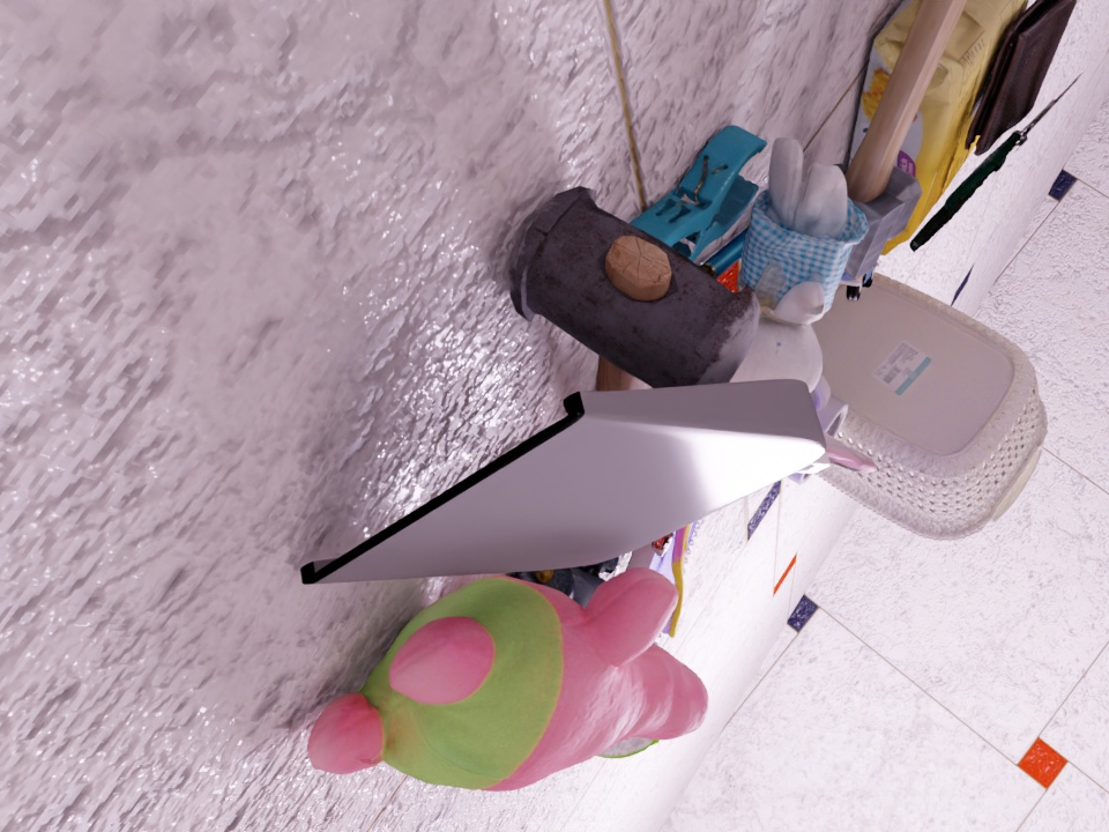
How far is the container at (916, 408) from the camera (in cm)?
94.0
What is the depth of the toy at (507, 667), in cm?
54.4
